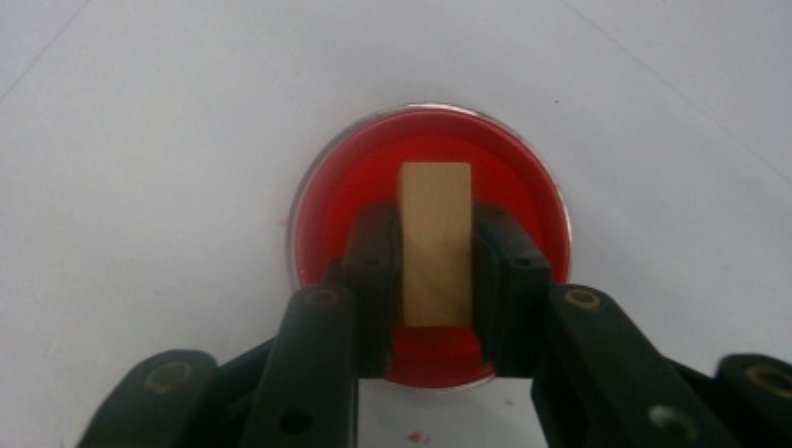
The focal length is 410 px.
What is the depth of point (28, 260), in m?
0.112
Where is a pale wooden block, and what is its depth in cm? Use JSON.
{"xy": [434, 236], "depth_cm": 7.4}
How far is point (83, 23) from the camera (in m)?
0.117
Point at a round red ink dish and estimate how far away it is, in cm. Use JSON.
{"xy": [327, 187], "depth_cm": 10.9}
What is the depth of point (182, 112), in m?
0.119
